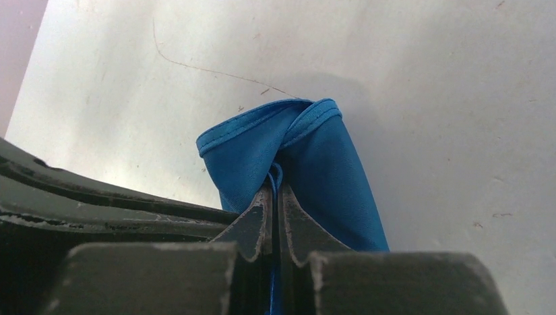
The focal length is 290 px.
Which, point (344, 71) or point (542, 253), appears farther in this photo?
point (344, 71)

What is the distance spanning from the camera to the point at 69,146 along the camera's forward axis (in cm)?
29.1

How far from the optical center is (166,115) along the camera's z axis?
0.713 ft

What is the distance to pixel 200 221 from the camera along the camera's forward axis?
11.1 cm

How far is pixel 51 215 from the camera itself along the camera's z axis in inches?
2.95

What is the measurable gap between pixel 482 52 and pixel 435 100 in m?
0.03

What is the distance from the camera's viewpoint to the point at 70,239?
0.08 meters

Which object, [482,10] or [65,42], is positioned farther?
[65,42]

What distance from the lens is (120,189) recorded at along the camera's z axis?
0.11m

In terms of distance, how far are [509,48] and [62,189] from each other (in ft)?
0.56

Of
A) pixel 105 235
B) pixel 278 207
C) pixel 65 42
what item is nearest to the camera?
pixel 105 235

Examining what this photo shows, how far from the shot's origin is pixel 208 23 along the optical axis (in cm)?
20.6

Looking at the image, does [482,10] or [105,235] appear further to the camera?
[482,10]

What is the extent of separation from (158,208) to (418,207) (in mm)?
106

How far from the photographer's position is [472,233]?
4.48 inches

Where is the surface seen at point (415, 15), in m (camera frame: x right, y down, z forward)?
(0.064, -0.066, 0.135)

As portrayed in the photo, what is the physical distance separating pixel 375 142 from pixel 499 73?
2.17 inches

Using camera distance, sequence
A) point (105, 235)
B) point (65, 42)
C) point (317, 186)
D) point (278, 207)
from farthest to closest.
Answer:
point (65, 42) → point (317, 186) → point (278, 207) → point (105, 235)

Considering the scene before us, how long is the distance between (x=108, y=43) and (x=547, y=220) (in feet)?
1.10

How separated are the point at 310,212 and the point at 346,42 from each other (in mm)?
89

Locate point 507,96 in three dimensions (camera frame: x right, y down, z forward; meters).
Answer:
(0.090, -0.024, 0.113)

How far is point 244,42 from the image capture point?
0.19m

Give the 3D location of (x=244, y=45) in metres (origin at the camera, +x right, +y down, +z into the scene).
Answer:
(-0.022, -0.072, 0.186)
